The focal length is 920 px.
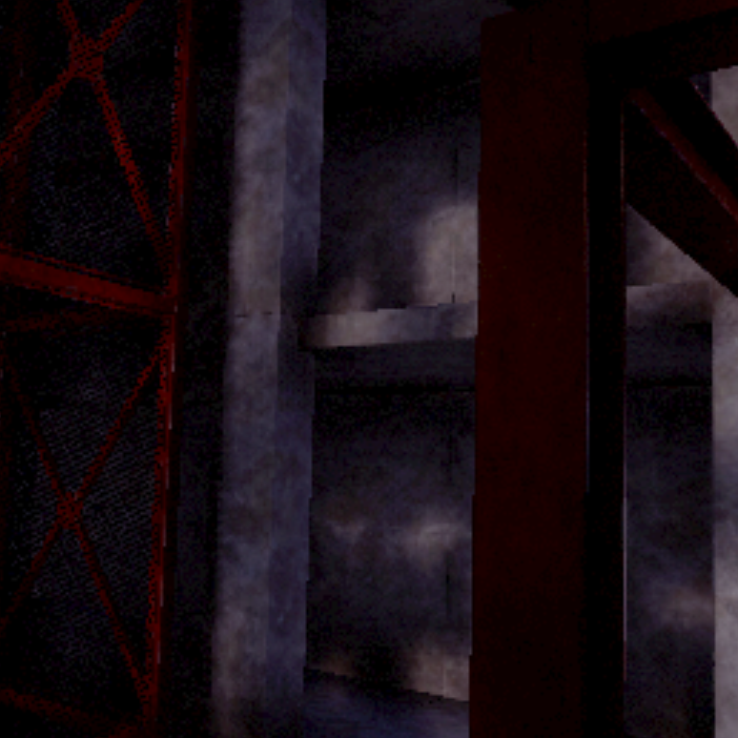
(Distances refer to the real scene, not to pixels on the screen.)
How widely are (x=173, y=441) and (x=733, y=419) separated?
452 cm

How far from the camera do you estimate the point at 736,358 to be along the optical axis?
642 centimetres

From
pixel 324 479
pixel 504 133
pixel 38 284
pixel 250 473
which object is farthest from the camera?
pixel 324 479

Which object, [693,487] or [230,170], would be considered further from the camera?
[693,487]

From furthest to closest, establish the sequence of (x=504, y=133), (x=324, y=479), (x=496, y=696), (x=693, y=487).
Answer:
(x=324, y=479) → (x=693, y=487) → (x=504, y=133) → (x=496, y=696)

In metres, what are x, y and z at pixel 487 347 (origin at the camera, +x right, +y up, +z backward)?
(0.34, 0.06, -2.98)

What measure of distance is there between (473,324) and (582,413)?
15.9ft

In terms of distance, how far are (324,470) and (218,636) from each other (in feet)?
15.5

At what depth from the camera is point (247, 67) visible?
344 inches

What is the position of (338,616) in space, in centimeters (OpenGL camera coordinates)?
(-48, -330, -1228)

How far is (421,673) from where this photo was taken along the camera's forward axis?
38.1 ft

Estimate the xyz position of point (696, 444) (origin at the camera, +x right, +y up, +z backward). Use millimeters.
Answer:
(3263, -813, -10514)

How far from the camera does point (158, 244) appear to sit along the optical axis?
8.34 meters

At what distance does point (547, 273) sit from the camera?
2919mm

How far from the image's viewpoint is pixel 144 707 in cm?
808

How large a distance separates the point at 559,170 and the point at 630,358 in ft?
19.4

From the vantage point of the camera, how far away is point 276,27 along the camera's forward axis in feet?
28.3

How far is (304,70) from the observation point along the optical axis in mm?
8724

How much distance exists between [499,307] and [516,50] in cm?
82

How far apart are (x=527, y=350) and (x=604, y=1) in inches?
41.4

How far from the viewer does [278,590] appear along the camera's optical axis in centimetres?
804

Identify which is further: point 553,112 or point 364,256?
point 364,256
